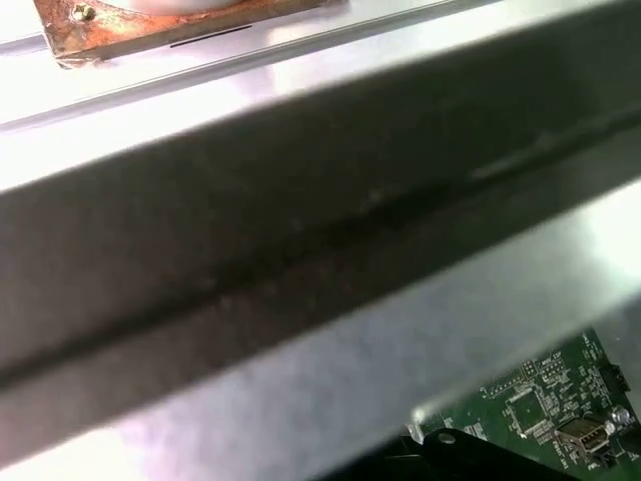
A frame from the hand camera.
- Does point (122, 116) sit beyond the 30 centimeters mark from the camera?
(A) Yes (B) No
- (B) No
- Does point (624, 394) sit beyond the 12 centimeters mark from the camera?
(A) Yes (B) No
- (A) Yes
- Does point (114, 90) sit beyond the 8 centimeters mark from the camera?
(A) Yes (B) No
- (A) Yes
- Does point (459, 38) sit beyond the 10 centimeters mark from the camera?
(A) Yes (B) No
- (A) Yes
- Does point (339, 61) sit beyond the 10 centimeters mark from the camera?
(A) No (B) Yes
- (B) Yes
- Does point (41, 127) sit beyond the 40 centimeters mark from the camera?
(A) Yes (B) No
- (B) No
